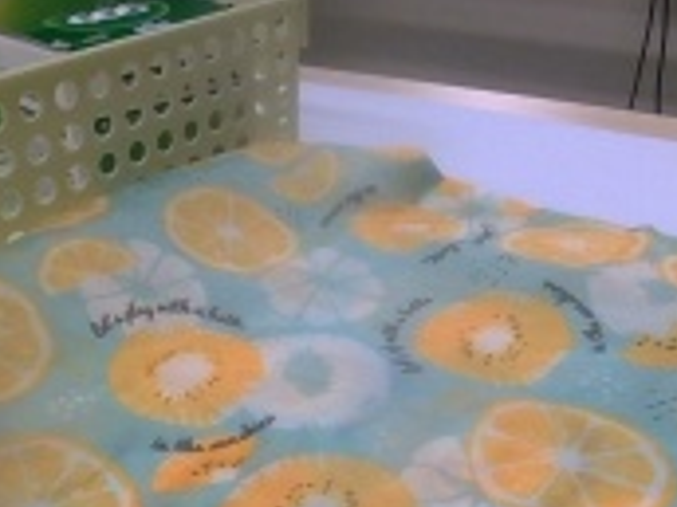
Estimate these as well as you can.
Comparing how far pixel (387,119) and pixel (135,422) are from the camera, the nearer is pixel (135,422).
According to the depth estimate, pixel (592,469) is 215 millimeters from the camera.
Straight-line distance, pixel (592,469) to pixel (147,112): 211 millimeters.
